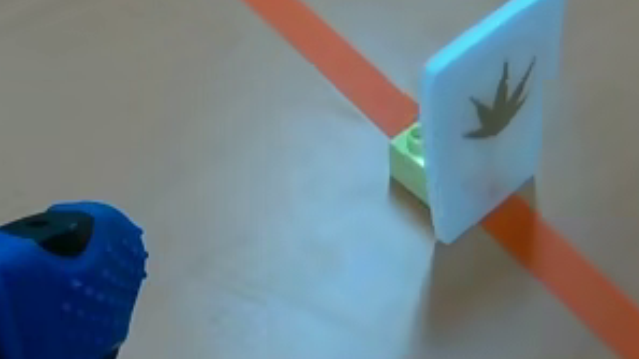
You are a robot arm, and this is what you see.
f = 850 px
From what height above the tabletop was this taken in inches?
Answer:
The camera is at 10.1 inches.
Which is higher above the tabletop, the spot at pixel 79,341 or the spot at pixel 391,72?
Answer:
It's the spot at pixel 79,341.
